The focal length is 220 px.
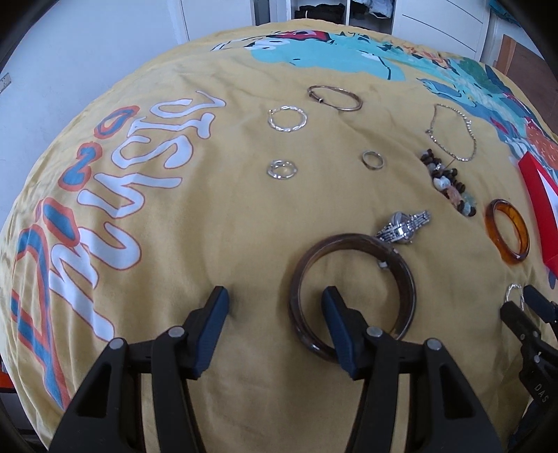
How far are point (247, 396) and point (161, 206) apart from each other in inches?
5.19

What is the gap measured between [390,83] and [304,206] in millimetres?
296

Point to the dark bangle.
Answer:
[352,290]

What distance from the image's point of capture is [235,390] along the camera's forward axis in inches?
3.28

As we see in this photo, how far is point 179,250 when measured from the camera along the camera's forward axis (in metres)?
0.12

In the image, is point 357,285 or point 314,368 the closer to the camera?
point 314,368

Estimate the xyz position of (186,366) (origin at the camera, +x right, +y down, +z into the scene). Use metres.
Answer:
(-0.032, 0.047, 0.061)

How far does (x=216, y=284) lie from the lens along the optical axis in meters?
0.11

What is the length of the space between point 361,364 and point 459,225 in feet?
0.48

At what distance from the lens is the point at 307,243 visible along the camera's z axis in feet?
0.40

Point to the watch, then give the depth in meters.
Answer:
(402, 226), 0.127 meters

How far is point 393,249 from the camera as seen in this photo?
0.385 ft

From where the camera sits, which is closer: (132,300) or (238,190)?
(132,300)

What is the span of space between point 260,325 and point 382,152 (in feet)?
0.55

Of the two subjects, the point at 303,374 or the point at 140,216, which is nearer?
the point at 303,374

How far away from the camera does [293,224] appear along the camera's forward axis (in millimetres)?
129

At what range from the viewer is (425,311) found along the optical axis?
0.326 feet

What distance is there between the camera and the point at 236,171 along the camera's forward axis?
15.2cm

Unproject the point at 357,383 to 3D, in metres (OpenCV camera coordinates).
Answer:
(0.041, 0.075, 0.083)
